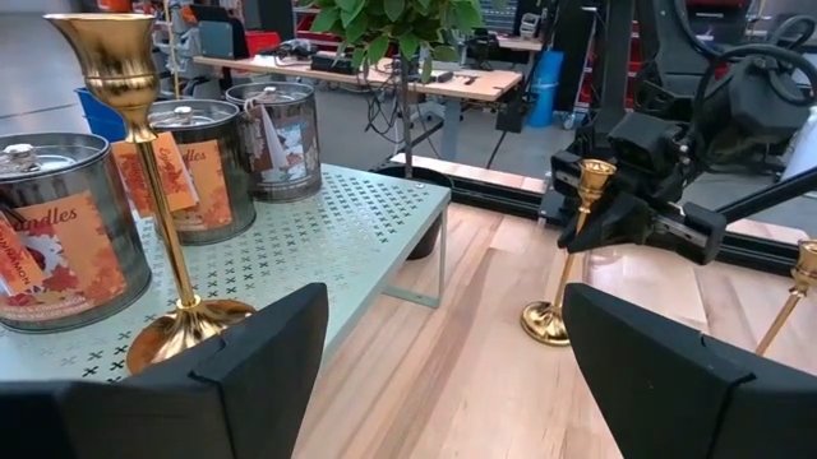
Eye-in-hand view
Would a 20 centimeters advance of the TCP along its approach vector fall short of the candle stick holder at (543, 323)?
[a] No [b] Yes
=> [b] Yes
If I'm the end effector, what's the offset to the silver tin can at (278, 135) from my fingertips?
[a] 12.1 centimeters to the right, 1.5 centimeters up and 25.1 centimeters forward [b] 12.1 centimeters to the left, 1.5 centimeters up and 25.1 centimeters forward
=> [b] 12.1 centimeters to the left, 1.5 centimeters up and 25.1 centimeters forward
Side of the candle stick holder at (543, 323) with respect to the end effector: left or right?
[a] left [b] right
=> [b] right
